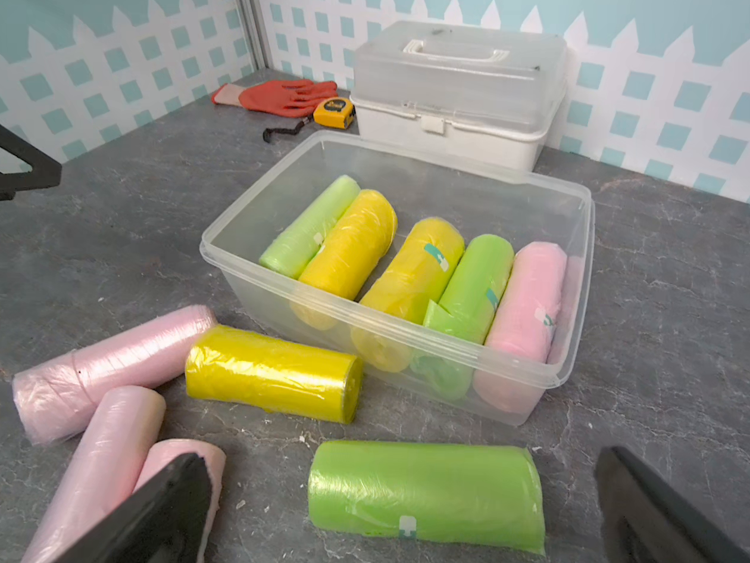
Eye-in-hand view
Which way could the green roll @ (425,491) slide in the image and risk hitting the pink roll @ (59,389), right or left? left
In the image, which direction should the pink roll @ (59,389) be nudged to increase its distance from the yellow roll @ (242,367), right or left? left
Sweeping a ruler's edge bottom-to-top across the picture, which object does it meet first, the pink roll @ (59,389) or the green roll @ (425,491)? the green roll
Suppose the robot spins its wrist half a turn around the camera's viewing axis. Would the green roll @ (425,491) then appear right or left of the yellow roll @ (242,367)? left
